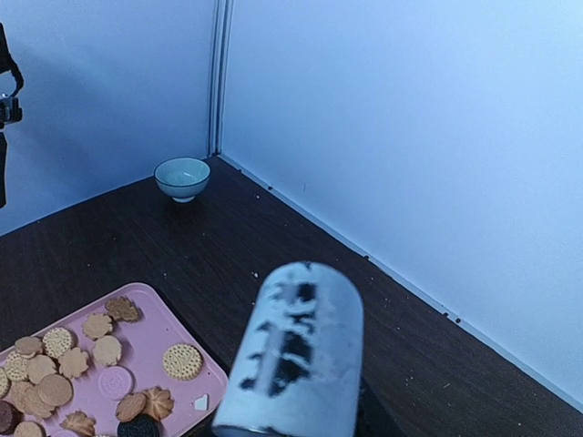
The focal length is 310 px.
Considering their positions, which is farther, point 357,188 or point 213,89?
point 213,89

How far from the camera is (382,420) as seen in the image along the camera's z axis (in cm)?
6.0

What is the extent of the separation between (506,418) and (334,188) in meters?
0.497

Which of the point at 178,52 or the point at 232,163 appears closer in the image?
the point at 178,52

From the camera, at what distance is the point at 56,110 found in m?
0.442

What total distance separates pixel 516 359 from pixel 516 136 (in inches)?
14.80

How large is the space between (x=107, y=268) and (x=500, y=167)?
0.601m

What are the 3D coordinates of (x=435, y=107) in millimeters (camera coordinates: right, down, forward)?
(200, -156, 393)

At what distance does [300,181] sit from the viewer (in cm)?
63.3

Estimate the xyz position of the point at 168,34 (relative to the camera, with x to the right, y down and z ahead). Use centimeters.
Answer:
(-27.0, -38.5, 53.6)

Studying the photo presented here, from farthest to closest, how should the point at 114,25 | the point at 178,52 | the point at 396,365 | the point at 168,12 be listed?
1. the point at 178,52
2. the point at 168,12
3. the point at 114,25
4. the point at 396,365

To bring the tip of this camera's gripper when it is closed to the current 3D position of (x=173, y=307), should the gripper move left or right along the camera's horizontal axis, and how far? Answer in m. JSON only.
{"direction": "left", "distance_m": 0.173}

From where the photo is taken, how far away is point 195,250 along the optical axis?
49.3 centimetres

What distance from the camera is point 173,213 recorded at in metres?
0.556

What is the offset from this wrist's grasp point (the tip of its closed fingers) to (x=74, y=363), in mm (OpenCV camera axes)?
(-271, 124, 186)

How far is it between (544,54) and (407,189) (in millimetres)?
296

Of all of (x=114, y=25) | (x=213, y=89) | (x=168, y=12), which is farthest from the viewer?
(x=213, y=89)

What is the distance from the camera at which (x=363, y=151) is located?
1.662 feet

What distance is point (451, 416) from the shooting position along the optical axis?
317 millimetres

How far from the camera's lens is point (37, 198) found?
48.5 cm

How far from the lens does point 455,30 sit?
1.071ft

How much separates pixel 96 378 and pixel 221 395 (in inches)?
6.21

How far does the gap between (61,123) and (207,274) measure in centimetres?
41.9

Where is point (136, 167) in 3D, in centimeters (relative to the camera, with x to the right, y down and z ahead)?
(-37.5, -11.6, 65.3)

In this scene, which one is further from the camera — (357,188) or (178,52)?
(178,52)

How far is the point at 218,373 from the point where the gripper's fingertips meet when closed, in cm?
28.7

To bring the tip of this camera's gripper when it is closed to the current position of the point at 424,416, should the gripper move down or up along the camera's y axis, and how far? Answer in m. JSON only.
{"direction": "down", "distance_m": 0.203}
